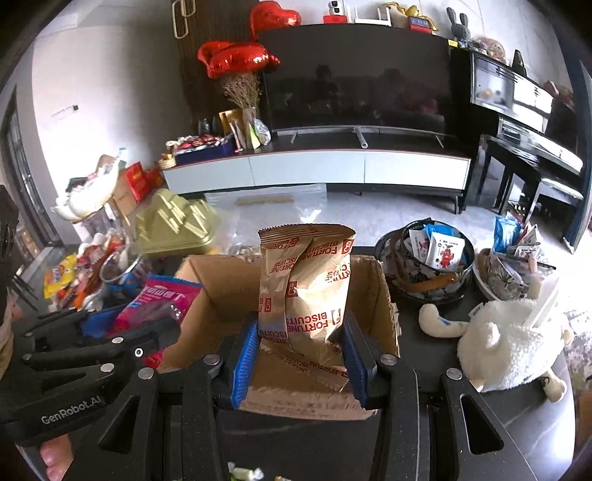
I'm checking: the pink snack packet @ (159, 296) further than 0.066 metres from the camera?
Yes
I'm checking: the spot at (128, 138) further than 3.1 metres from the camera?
No
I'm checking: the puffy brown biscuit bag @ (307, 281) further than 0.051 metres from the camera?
Yes
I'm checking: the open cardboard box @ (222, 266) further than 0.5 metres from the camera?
No
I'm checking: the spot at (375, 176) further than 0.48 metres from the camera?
Yes
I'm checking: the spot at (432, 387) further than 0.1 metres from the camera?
No
